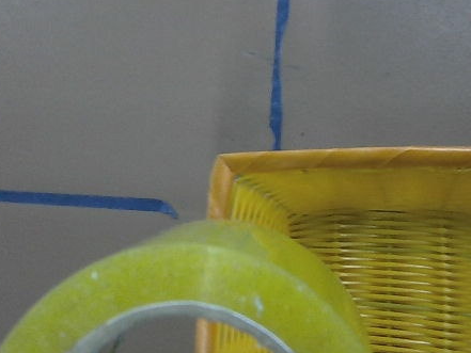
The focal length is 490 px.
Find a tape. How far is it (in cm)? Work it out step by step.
Pixel: (242, 276)
Endpoints: (28, 313), (357, 313)
Span in the image = 357 − 28 = 329 px
True span ≈ 7.5 cm
Depth = focal length × true span / span in the image = 490 × 7.5 / 329 = 11.2 cm
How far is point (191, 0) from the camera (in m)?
0.421
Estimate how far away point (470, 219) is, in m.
0.320
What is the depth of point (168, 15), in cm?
42.6
